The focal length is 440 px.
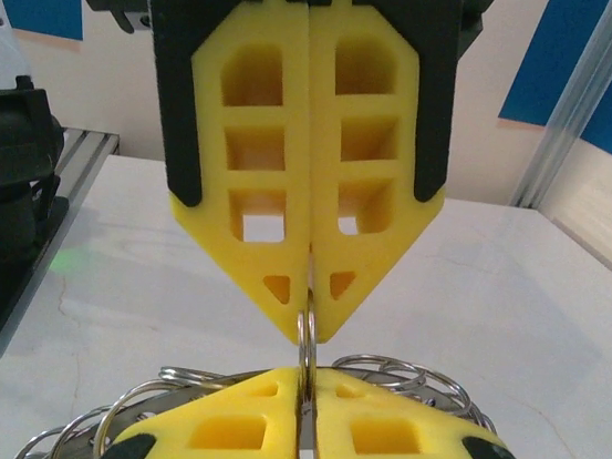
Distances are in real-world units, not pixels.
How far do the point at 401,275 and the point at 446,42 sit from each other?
1.397 feet

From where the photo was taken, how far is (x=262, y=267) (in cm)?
8.3

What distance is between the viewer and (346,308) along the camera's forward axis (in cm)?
8.7

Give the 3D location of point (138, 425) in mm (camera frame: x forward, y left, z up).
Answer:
(67, 26, -31)

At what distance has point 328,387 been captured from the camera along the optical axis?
3.14 inches

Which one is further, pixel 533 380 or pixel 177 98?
pixel 533 380

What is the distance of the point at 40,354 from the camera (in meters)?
0.296

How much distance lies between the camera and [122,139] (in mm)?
645

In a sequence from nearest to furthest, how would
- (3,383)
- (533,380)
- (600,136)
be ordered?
1. (3,383)
2. (533,380)
3. (600,136)

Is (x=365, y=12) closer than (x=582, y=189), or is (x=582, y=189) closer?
(x=365, y=12)

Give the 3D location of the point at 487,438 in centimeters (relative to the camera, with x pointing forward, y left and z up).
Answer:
(6.4, -2.7, -3.1)

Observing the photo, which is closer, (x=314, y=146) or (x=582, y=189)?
(x=314, y=146)

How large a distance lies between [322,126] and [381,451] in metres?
0.056

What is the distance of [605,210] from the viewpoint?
0.678 metres

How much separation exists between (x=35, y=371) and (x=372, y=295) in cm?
29.5

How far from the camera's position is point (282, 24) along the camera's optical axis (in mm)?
73

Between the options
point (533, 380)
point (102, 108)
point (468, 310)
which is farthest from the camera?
point (102, 108)

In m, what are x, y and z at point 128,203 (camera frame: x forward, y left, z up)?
(0.488, 0.200, 0.029)

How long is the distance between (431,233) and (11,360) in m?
0.487

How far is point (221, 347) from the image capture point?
0.339m

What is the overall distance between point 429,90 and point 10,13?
0.653 meters

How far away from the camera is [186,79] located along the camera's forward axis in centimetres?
7.5

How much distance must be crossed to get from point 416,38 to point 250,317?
32.6 centimetres
